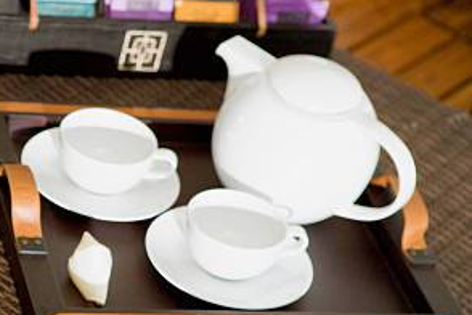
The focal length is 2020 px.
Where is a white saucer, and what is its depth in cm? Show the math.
Position in the image: (217, 288)
Edge pixels: (145, 246), (304, 294)
Span in pixels = √((304 - 145)² + (294 - 246)²) = 166 px
True span ≈ 14.4 cm
Distance = focal length · true span / span in pixels = 2020 · 14.4 / 166 = 175.2 cm
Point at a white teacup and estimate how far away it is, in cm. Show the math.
Position in the image: (240, 233)
Edge pixels: (185, 225), (307, 245)
Span in pixels = √((307 - 185)² + (245 - 225)²) = 124 px
True span ≈ 10.7 cm
Distance = focal length · true span / span in pixels = 2020 · 10.7 / 124 = 174.3 cm
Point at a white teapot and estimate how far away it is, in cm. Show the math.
Position in the image: (302, 135)
Edge pixels: (217, 53), (402, 208)
Span in pixels = √((402 - 217)² + (208 - 53)²) = 241 px
True span ≈ 21.3 cm
Distance = focal length · true span / span in pixels = 2020 · 21.3 / 241 = 178.5 cm
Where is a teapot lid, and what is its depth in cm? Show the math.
Position in the image: (315, 84)
Edge pixels: (268, 71), (362, 98)
Span in pixels = √((362 - 268)² + (98 - 71)²) = 98 px
True span ≈ 8.6 cm
Distance = focal length · true span / span in pixels = 2020 · 8.6 / 98 = 177.3 cm
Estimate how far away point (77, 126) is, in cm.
185.0
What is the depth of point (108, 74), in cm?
203.6
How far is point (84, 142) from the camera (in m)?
1.834
